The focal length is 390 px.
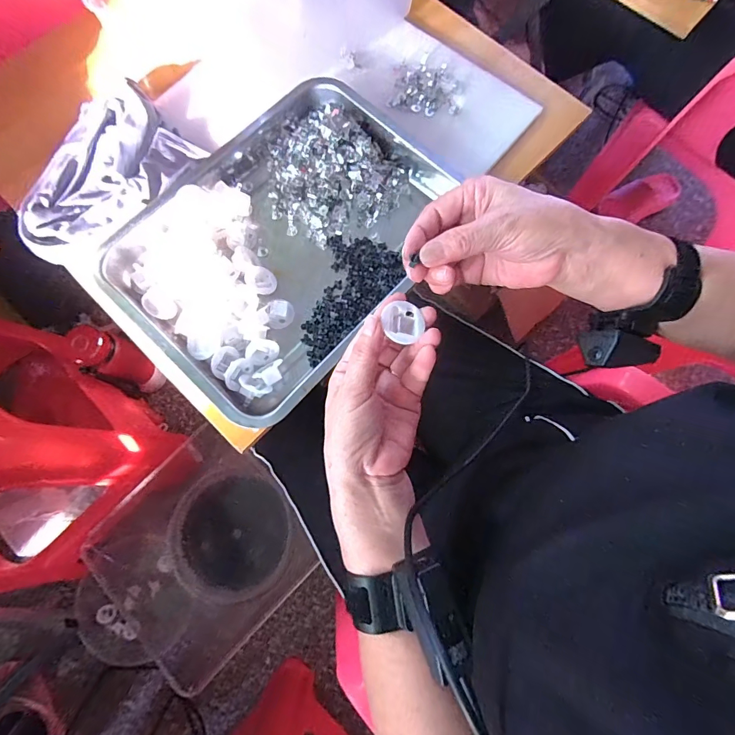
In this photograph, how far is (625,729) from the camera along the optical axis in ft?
0.472

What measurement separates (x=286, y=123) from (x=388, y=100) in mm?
139

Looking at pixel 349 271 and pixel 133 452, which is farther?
pixel 133 452

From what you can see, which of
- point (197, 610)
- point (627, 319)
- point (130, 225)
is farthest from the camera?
point (197, 610)

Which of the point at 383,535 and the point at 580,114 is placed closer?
the point at 383,535

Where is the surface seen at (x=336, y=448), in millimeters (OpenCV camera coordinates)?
(-23, 59, 284)

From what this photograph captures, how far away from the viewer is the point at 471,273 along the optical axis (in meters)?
0.313

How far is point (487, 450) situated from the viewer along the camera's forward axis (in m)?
0.418

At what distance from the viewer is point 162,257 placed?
17.30 inches

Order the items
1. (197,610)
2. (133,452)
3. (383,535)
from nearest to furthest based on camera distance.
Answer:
(383,535)
(133,452)
(197,610)

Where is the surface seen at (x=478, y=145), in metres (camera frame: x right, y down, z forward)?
(0.147, -0.295, 0.517)

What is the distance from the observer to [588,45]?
887mm

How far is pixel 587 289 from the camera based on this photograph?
0.310m

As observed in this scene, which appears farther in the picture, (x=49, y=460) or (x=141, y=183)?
(x=49, y=460)

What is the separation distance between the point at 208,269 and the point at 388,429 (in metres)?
0.287

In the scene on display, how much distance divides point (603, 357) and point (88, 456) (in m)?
0.709

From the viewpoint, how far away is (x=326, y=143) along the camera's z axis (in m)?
0.454

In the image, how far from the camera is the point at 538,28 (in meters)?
0.846

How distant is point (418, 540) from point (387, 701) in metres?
0.106

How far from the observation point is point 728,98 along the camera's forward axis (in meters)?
0.609

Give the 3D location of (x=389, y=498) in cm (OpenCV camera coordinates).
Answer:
(1.6, 9.7, 28.8)

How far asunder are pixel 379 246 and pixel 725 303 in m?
0.324

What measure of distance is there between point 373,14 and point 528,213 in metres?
0.515
